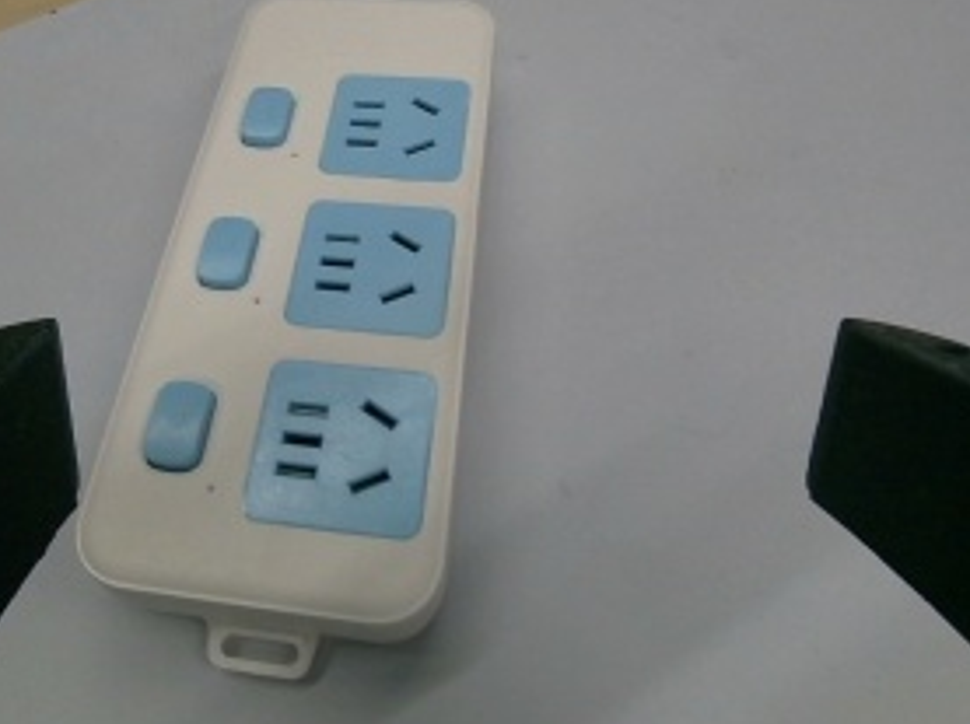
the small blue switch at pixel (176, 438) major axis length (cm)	1.8
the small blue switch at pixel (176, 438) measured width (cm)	1.3
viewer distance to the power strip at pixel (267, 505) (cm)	14.3
